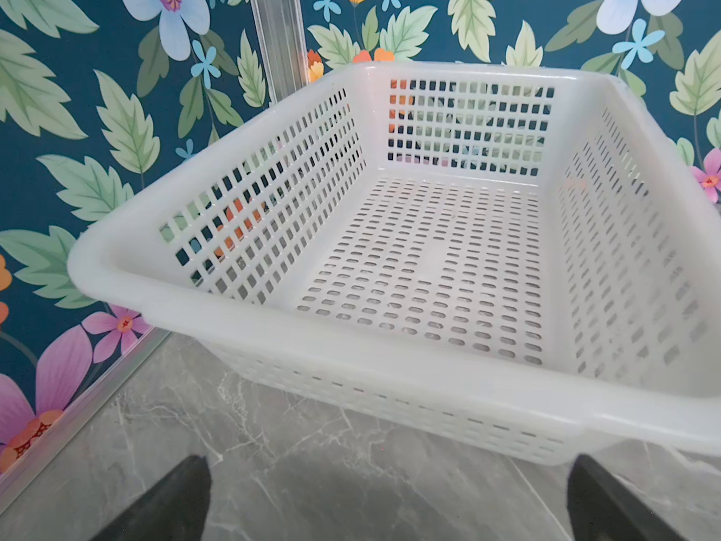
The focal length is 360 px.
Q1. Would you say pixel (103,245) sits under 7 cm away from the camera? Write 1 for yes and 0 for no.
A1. 0

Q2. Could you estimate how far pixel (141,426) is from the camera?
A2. Around 22.8 cm.

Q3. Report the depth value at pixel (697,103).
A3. Around 33.7 cm.

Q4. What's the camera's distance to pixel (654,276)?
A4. Around 15.5 cm.

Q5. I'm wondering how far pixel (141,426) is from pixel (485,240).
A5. Around 27.7 cm.

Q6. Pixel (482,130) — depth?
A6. Around 37.0 cm.

